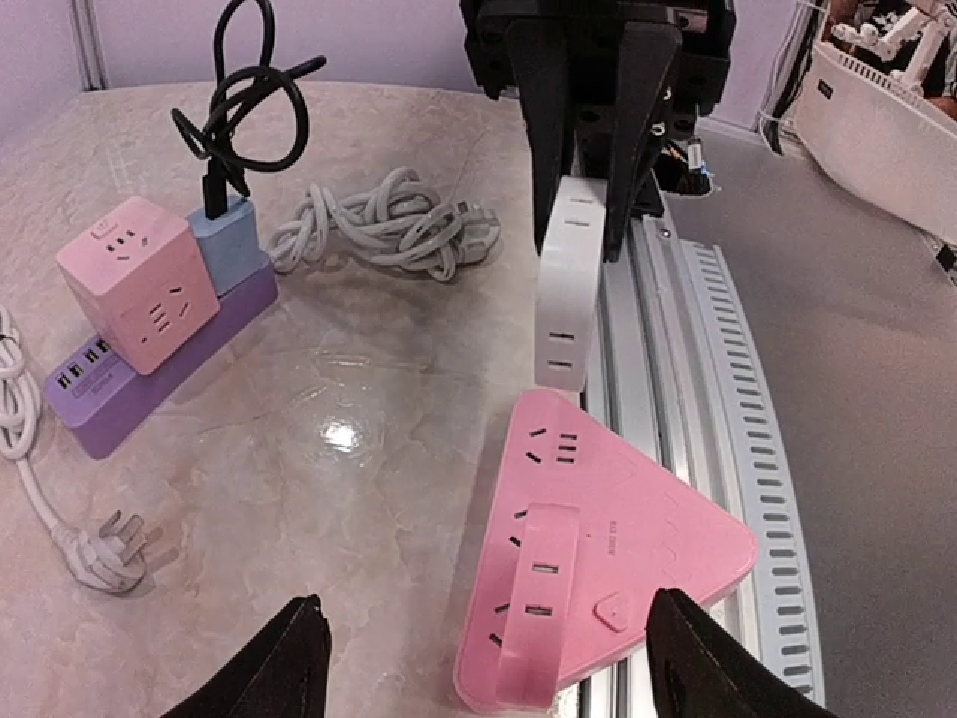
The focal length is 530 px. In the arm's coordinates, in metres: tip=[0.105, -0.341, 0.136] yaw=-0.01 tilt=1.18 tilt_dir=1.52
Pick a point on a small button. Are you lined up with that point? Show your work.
Small button: at (105, 225)
Where the gripper would land, going straight down: (457, 680)
Gap right in the picture ≈ -0.188 m
Gap up in the picture ≈ 0.173 m
Picture right, in the arm's axes = (cos(yaw), sin(yaw)) = (cos(-0.01), sin(-0.01)) = (1.000, -0.010)
Picture up, in the arm's axes = (-sin(yaw), cos(yaw)) = (0.010, 1.000)
Move = gap right * picture right + gap up * picture up = -0.188 * (1.000, -0.010) + 0.173 * (0.010, 1.000) = (-0.186, 0.175) m
Goal = tip + move = (0.105, -0.341) + (-0.186, 0.175) = (-0.081, -0.166) m
Distance to move = sqrt((-0.186)^2 + 0.175^2) = 0.255 m
Lined up (within 0.02 m)? 0.255 >= 0.02, so no
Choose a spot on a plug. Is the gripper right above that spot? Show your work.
Plug: at (105, 561)
Where the gripper would land, going straight down: (457, 680)
Gap right in the picture ≈ -0.151 m
Gap up in the picture ≈ 0.028 m
Picture right, in the arm's axes = (cos(yaw), sin(yaw)) = (cos(-0.01), sin(-0.01)) = (1.000, -0.010)
Picture up, in the arm's axes = (-sin(yaw), cos(yaw)) = (0.010, 1.000)
Move = gap right * picture right + gap up * picture up = -0.151 * (1.000, -0.010) + 0.028 * (0.010, 1.000) = (-0.151, 0.030) m
Goal = tip + move = (0.105, -0.341) + (-0.151, 0.030) = (-0.046, -0.311) m
Distance to move = sqrt((-0.151)^2 + 0.030^2) = 0.154 m
Lined up (within 0.02 m)? 0.154 >= 0.02, so no
